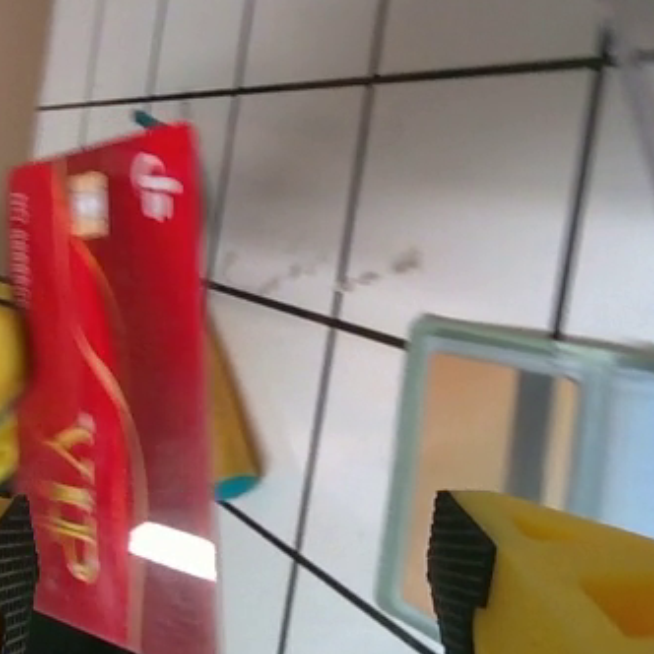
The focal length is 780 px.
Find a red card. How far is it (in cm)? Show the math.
Position in the image: (107, 215)
Endpoints: (100, 147), (122, 645)
Apparent size = √((122 - 100)² + (645 - 147)²) = 498 px
Actual size ≈ 8.4 cm
Depth = focal length · actual size / apparent size = 780 · 8.4 / 498 = 13.2 cm
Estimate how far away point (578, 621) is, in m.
0.062
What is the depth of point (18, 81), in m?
0.701
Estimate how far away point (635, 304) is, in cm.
21.7
